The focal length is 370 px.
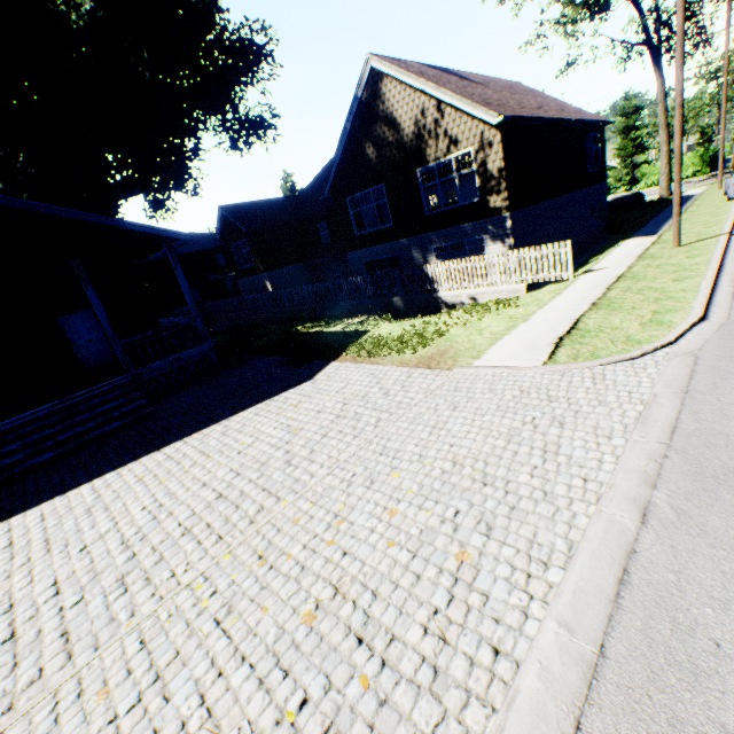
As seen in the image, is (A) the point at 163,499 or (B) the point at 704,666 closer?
(B) the point at 704,666

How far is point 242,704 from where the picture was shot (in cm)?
275

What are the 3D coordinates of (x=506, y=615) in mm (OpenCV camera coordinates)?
(1096, 1953, 2887)

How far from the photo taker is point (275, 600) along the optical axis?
355 centimetres

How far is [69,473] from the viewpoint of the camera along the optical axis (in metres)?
7.92

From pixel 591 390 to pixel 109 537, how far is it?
746 cm

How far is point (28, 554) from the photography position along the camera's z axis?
214 inches

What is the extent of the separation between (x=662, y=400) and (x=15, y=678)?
7.92 meters

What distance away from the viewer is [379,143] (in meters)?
17.9

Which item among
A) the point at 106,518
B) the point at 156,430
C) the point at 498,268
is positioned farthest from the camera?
the point at 498,268

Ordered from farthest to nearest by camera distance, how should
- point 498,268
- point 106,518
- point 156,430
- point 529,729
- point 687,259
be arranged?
point 498,268
point 687,259
point 156,430
point 106,518
point 529,729

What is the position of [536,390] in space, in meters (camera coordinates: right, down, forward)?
(2.77, 0.39, 6.01)

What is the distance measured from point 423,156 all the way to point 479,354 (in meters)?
12.7

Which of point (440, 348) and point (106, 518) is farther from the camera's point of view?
point (440, 348)

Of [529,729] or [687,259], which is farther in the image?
[687,259]

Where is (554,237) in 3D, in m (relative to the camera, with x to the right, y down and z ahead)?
(9.61, -6.61, 18.81)

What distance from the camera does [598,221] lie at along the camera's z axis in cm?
2386

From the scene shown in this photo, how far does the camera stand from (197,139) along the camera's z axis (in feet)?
107

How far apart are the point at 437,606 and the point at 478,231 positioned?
52.9 feet

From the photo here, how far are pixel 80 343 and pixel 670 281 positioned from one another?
19.5 metres

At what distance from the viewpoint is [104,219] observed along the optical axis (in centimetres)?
999

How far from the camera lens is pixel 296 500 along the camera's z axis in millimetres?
4996

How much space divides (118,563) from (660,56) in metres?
41.3
